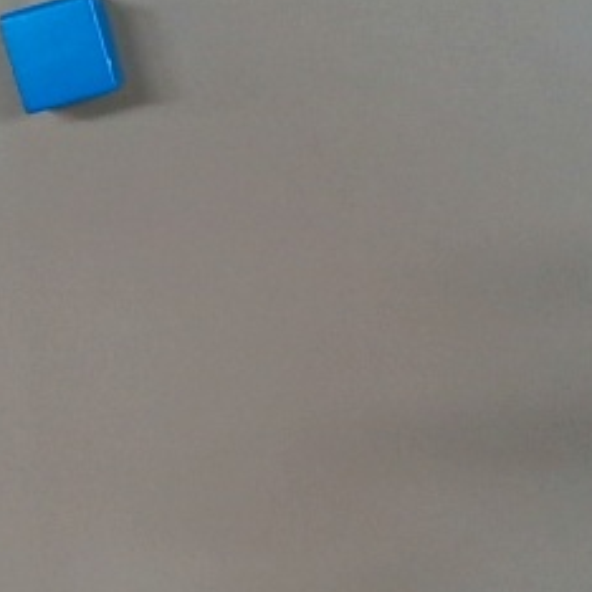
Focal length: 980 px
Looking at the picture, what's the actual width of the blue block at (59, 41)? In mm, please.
53 mm.

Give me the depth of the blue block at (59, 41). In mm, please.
488 mm.

